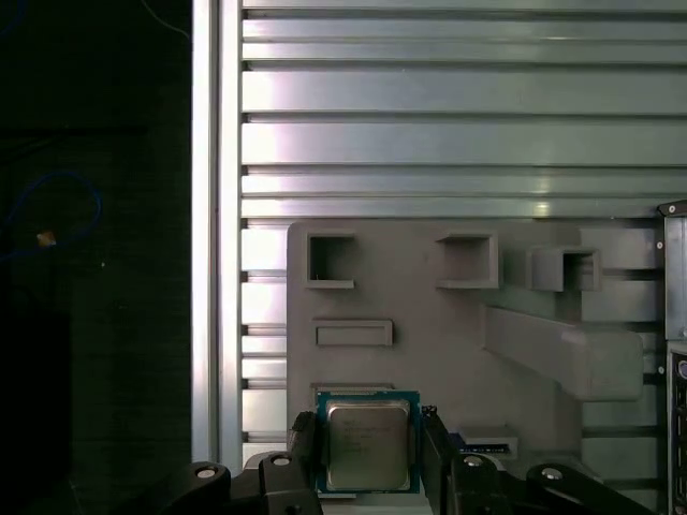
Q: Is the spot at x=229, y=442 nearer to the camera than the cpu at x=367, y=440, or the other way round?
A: the cpu at x=367, y=440
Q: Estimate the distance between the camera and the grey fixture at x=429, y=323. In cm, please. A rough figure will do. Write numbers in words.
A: thirty-one centimetres
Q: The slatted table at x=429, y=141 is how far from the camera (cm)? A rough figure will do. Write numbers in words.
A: thirty-two centimetres
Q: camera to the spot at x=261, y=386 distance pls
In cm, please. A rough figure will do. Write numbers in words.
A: thirty-two centimetres
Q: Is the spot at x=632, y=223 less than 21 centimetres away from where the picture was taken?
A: no
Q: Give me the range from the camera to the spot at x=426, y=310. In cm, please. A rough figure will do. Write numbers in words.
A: thirty-one centimetres
